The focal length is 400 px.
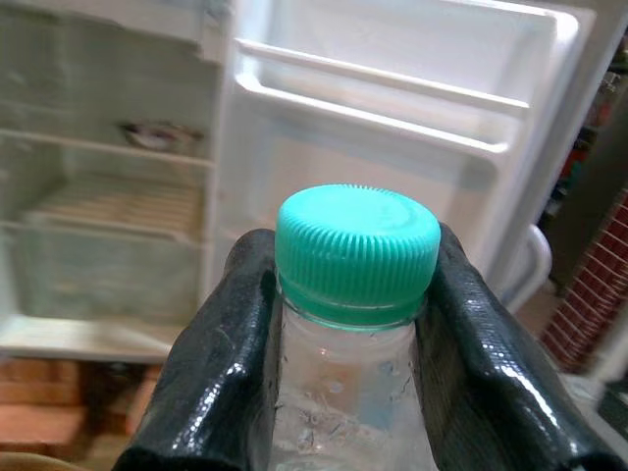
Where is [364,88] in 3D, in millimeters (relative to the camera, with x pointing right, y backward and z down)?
(57, -444, -156)

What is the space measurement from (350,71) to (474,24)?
0.458 feet

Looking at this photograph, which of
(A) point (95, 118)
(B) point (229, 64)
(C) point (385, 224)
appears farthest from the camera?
(A) point (95, 118)

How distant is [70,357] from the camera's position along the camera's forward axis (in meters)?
0.81

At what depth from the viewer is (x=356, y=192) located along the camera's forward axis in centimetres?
8.4

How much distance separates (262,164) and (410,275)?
503 mm

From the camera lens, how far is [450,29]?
0.44m

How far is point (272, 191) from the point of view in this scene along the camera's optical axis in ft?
1.91

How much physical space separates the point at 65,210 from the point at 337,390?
87.0 centimetres

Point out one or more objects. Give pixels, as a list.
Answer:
- clear plastic bottle (343, 393)

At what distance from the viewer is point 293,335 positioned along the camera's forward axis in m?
0.08

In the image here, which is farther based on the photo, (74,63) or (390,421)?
(74,63)

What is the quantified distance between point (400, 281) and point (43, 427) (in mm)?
1035

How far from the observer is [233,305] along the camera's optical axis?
65 millimetres

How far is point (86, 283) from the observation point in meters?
0.83

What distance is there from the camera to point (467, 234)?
1.602ft

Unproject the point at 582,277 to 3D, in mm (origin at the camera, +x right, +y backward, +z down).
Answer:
(944, -1398, 169)

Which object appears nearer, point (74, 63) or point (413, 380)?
point (413, 380)
